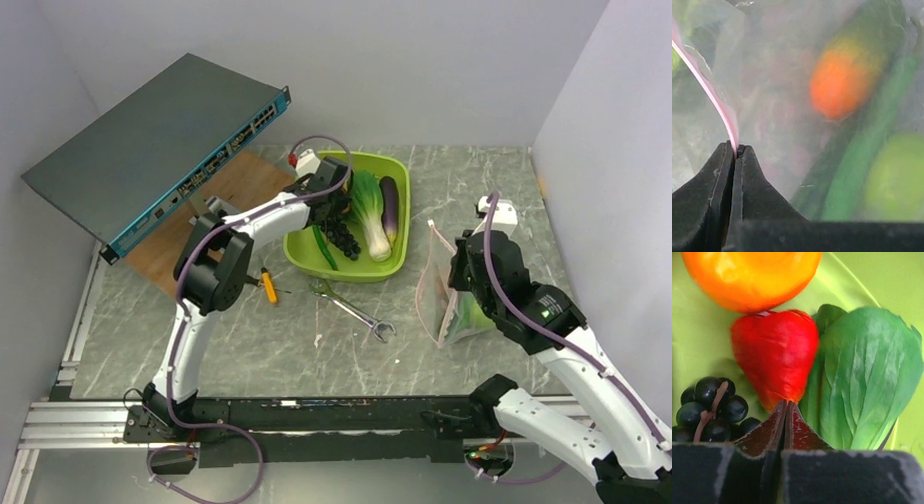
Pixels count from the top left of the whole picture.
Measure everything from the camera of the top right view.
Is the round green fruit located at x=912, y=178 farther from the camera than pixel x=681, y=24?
yes

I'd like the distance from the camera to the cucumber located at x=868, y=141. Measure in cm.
38.1

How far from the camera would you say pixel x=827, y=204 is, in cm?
36.9

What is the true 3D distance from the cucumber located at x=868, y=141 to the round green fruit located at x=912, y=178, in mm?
50

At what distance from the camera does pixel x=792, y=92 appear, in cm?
38.5

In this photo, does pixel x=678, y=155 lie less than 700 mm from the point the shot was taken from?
yes

